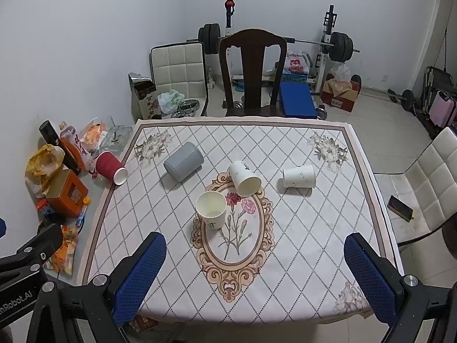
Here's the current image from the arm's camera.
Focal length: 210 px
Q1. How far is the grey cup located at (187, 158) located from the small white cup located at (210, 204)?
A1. About 17.9 cm apart.

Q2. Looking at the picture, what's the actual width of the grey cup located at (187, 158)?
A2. My estimate is 11.5 cm.

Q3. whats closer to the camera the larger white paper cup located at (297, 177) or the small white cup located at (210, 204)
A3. Should be the small white cup.

